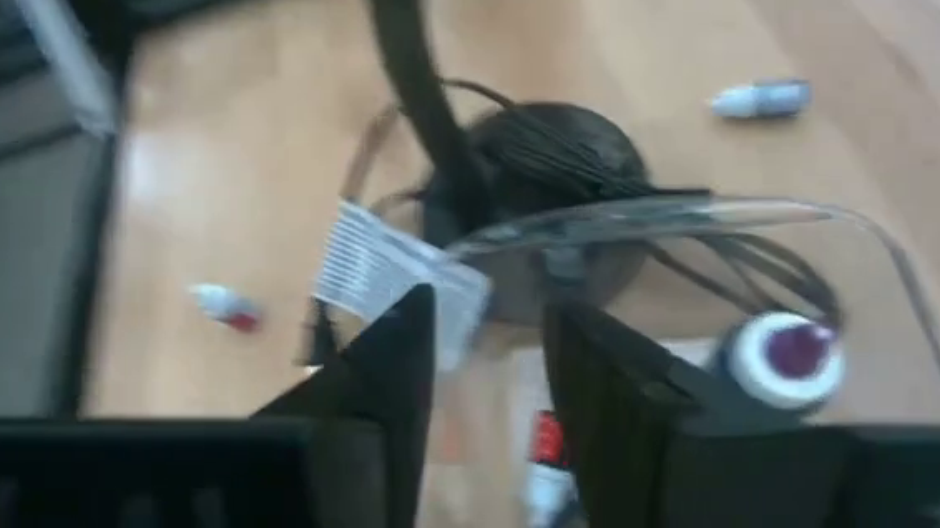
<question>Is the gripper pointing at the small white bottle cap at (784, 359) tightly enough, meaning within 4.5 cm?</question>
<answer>No.</answer>
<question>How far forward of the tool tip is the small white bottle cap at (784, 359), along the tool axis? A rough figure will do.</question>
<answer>4 cm from the fingertips.</answer>
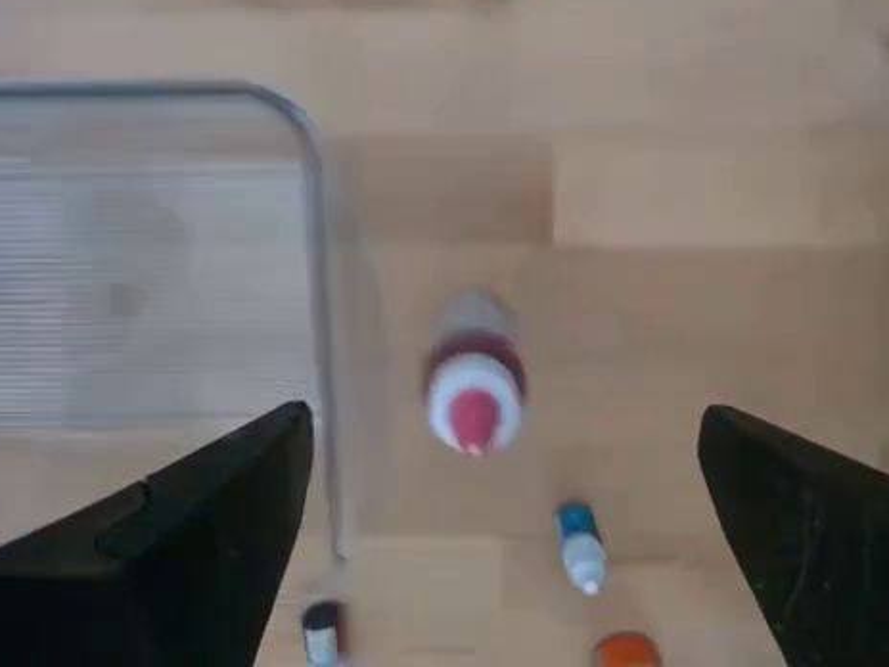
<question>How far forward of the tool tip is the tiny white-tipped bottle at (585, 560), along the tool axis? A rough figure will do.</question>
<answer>12 cm from the fingertips.</answer>
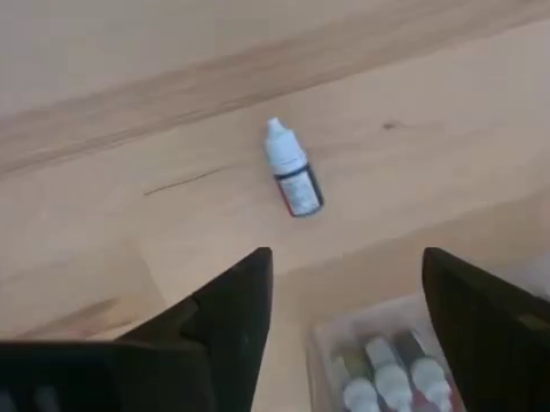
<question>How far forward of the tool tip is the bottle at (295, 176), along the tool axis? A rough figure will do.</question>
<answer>7 cm from the fingertips.</answer>
